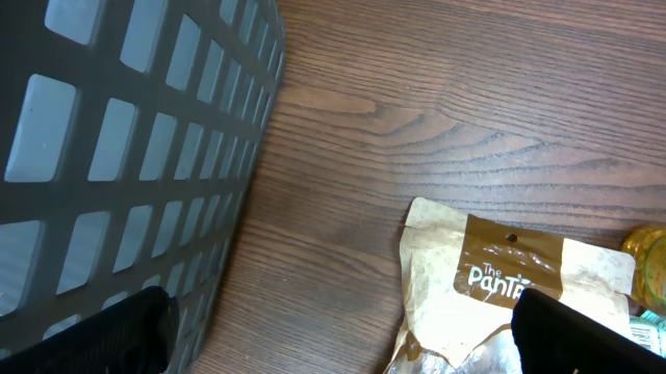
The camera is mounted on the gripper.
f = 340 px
Suppose a hand presses on the camera-view left side of the bottle located at <643, 244> and shoves it sideways; will the bottle located at <643, 244> go away from the gripper or toward the gripper?
away from the gripper

I want a half-size crop that excludes the bottle located at <643, 244>. Which half do I discard, left or right?
right

Should a rope on the packet located at <472, 260> be pulled rightwards to centre it in the frame?
no

To move the packet located at <472, 260> toward the frame edge it is already nearest, should the wrist yaw left or right?
left

